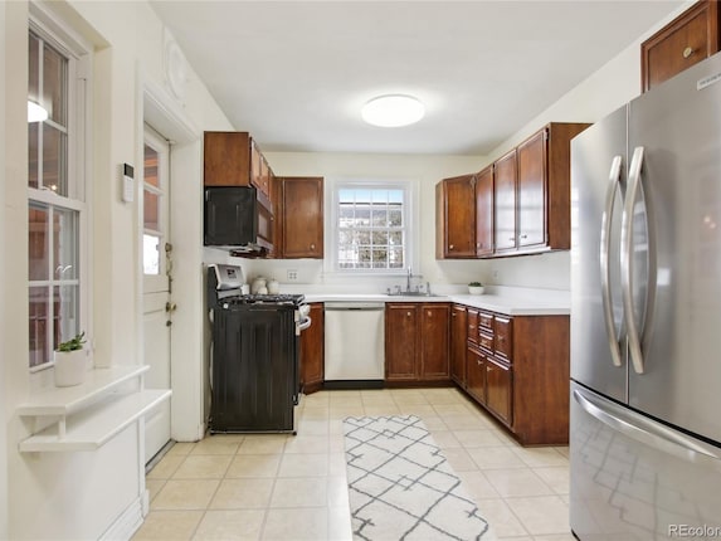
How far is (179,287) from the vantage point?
8.55 ft

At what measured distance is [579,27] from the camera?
2.27 meters

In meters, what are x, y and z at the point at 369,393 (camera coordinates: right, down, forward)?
(0.08, 1.25, 3.84)

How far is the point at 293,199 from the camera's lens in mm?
4229

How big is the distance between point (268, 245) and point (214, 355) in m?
1.19

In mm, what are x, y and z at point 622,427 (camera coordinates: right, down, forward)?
(939, 564, 1392)

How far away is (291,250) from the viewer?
13.9 feet

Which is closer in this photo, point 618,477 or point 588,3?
point 618,477

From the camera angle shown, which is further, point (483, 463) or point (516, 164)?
point (516, 164)

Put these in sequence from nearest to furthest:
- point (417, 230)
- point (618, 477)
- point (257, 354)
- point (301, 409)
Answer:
point (618, 477)
point (257, 354)
point (301, 409)
point (417, 230)

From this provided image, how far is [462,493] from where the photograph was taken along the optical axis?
80.8 inches

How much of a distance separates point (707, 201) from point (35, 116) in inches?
87.4

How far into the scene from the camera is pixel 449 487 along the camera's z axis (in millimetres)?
2111

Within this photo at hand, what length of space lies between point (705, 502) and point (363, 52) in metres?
2.68

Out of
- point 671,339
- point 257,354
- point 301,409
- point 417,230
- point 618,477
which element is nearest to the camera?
point 671,339

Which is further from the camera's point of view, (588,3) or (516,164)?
(516,164)

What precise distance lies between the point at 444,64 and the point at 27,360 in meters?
2.80

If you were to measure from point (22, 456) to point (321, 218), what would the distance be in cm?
342

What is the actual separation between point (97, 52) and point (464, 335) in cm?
335

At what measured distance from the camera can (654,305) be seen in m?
1.26

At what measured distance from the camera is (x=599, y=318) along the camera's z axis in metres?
1.53

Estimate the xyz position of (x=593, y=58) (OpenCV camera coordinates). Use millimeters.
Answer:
(1570, -1435, 2612)

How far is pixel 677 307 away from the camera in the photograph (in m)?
1.19
